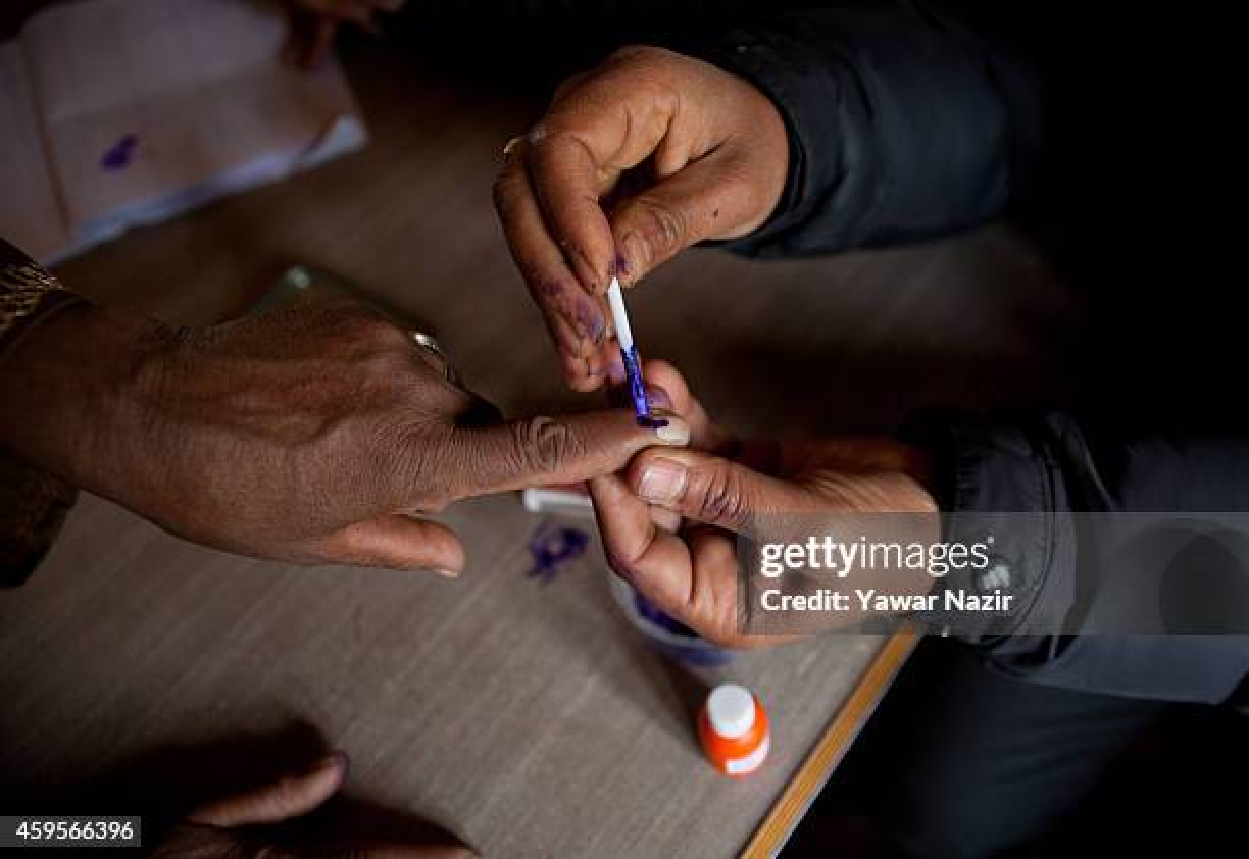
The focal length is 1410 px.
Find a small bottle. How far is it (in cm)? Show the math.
Position in the image: (733, 729)
Edges: (725, 684), (741, 776)
Size in the image = √((741 - 725)² + (776 - 684)²) = 93 px
Physical size ≈ 3.6 cm
Depth = focal length · physical size / size in the image = 1410 · 3.6 / 93 = 54.6 cm
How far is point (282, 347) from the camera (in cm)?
54.5
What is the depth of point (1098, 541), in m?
0.563
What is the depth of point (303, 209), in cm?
72.7
